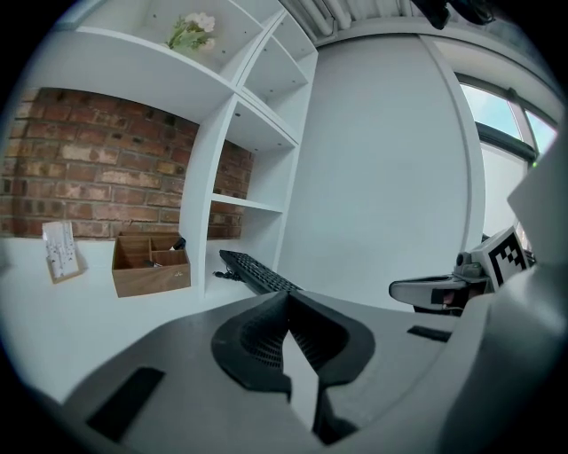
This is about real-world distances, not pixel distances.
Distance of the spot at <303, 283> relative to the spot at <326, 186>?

601 millimeters

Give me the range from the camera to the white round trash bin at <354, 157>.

Not in this picture

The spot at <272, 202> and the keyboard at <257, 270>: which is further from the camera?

The spot at <272, 202>

